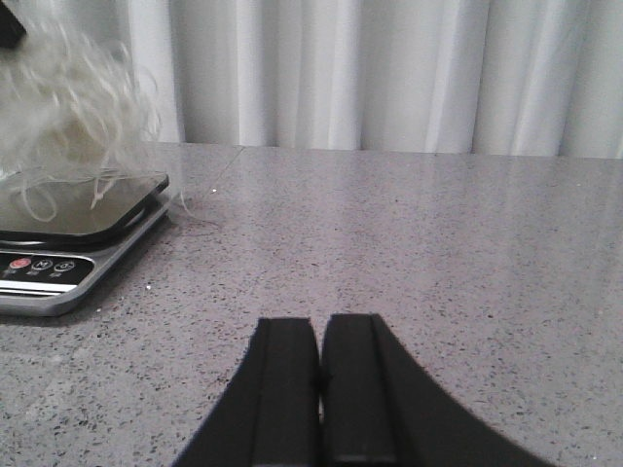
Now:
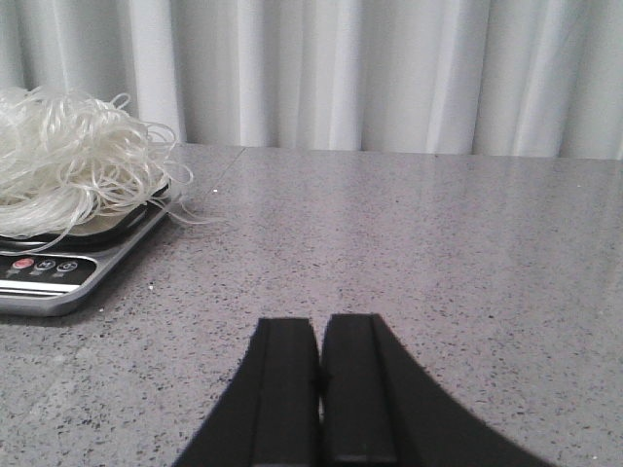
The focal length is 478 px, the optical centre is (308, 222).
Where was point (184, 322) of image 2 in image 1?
[182, 322]
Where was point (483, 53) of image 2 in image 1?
[482, 51]
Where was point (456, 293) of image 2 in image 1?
[455, 292]
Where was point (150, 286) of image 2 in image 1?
[148, 286]
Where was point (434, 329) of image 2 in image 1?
[433, 328]
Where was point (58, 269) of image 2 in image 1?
[55, 269]
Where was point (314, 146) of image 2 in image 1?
[313, 145]
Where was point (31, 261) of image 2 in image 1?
[28, 260]
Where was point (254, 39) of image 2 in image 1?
[253, 38]
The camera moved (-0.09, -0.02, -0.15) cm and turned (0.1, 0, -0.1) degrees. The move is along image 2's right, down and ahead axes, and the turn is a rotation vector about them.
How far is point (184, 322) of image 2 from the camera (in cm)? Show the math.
In image 1: (182, 322)
Lens distortion: small
With the camera's turn undone = (182, 322) rotated by (-0.1, 0, 0.1) degrees = (182, 323)
Disparity in x = 182 - 184 = -2 px, too small to triangulate
Estimated depth ≈ 30.2 cm
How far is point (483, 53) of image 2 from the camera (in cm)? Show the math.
In image 1: (482, 51)
Lens distortion: small
With the camera's turn undone = (482, 51) rotated by (-0.1, 0, 0.1) degrees = (482, 52)
Disparity in x = 482 - 483 = -1 px, too small to triangulate
Estimated depth ≈ 66.4 cm
